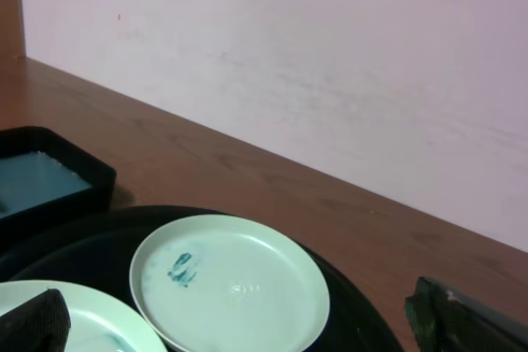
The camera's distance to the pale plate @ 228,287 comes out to 33.7 cm.
